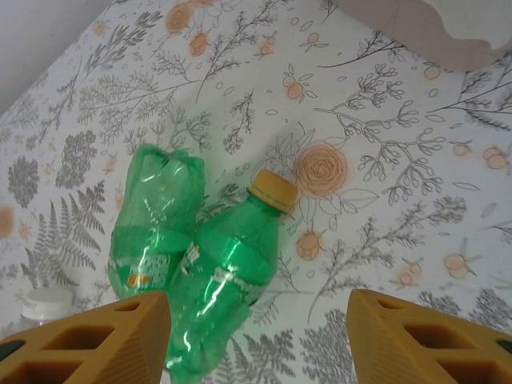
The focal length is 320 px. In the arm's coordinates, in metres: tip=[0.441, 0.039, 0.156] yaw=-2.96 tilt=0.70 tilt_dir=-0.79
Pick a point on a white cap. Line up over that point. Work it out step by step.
White cap: at (48, 304)
Going straight down, the gripper lands at: (345, 257)
Offset right in the image ≈ -0.261 m
Offset up in the image ≈ -0.048 m
Image right, in the arm's axes = (cos(yaw), sin(yaw)) = (cos(-2.96), sin(-2.96)) = (-0.984, -0.181)
Image up, in the arm's axes = (-sin(yaw), cos(yaw)) = (0.181, -0.984)
Move = offset right · image right + offset up · image up = -0.261 · (-0.984, -0.181) + (-0.048) · (0.181, -0.984) = (0.248, 0.094) m
New position = tip + move = (0.441, 0.039) + (0.248, 0.094) = (0.689, 0.133) m
Distance to move = √(0.248² + 0.094²) = 0.265 m
Lined up before the move (within 0.02 m)? 0.265 ≥ 0.02, so no
